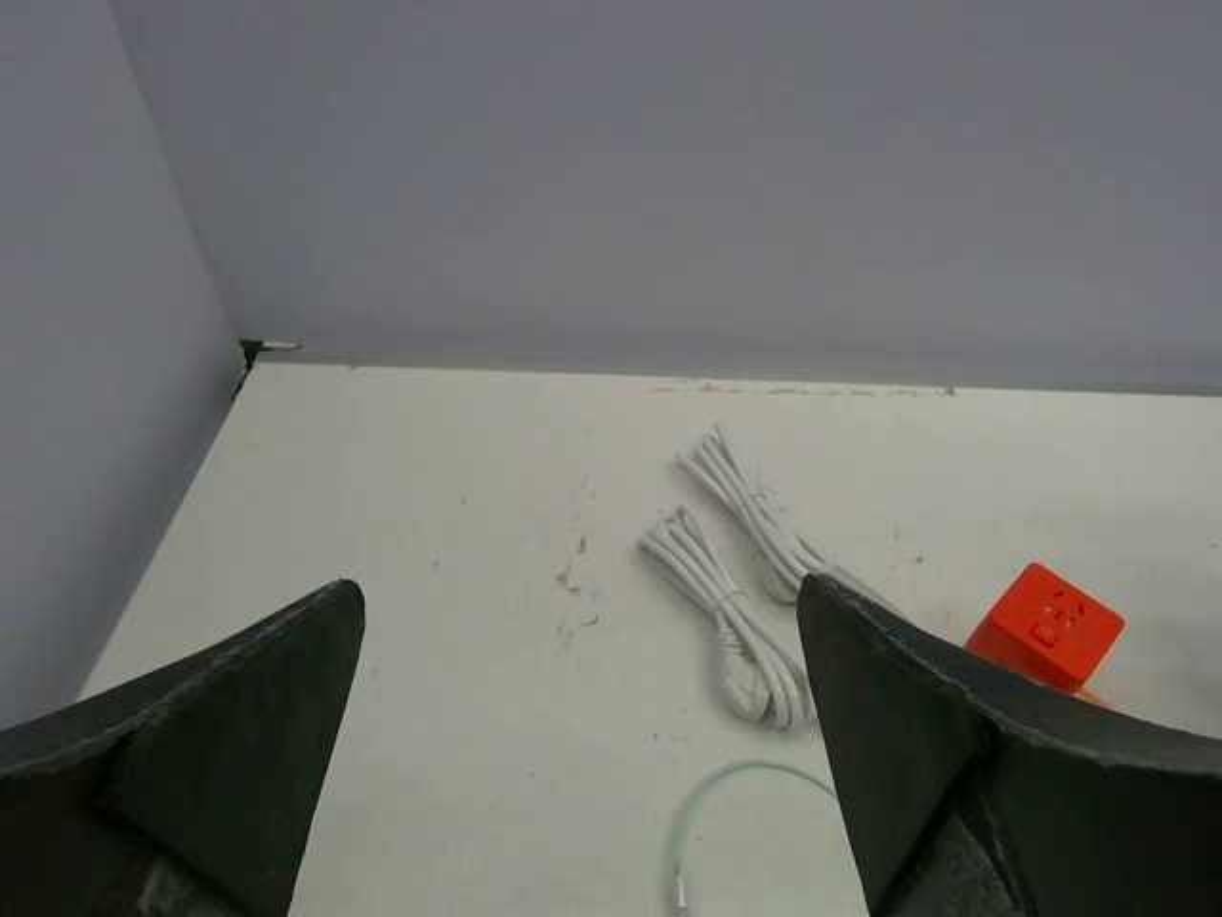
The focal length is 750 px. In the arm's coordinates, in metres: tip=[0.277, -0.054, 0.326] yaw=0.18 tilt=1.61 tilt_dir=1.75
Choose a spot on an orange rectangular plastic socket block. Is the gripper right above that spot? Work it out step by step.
Orange rectangular plastic socket block: at (1045, 629)
Going straight down, the gripper lands: below the picture
Error right in the picture ≈ 0.258 m
Error up in the picture ≈ 0.138 m
Picture right, in the arm's axes = (cos(yaw), sin(yaw)) = (cos(0.18), sin(0.18)) = (0.984, 0.179)
Picture up, in the arm's axes = (-sin(yaw), cos(yaw)) = (-0.179, 0.984)
Move = error right · picture right + error up · picture up = 0.258 · (0.984, 0.179) + 0.138 · (-0.179, 0.984) = (0.229, 0.182) m
New position = tip + move = (0.277, -0.054) + (0.229, 0.182) = (0.506, 0.128) m
Distance to move = √(0.229² + 0.182²) = 0.293 m
Lined up (within 0.02 m)? 0.293 ≥ 0.02, so no
